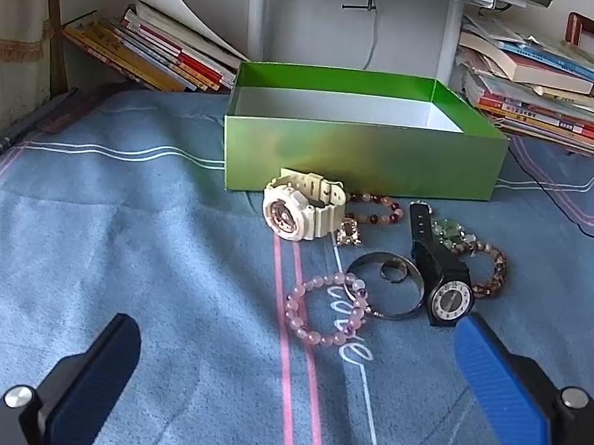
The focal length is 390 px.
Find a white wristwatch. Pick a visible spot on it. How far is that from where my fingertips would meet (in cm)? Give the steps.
Where the fingertips would meet: pixel (294, 307), depth ≈ 13.1 cm
White wristwatch: pixel (303, 205), depth ≈ 28.0 cm
Forward = object depth - fingertip depth = 28.0 - 13.1 = 14.9 cm
Right of the fingertips ≈ 0.6 cm
Down from the fingertips ≈ -3.5 cm
Distance = √(forward² + right² + down²) = √(14.9² + 0.6² + (-3.5)²) = 15.3 cm
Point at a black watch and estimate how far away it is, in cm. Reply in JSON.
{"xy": [448, 299], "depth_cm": 23.2}
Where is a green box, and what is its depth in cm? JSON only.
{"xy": [384, 134], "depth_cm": 32.8}
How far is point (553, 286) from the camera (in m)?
0.273
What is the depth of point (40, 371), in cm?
17.7
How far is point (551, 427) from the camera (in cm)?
5.7
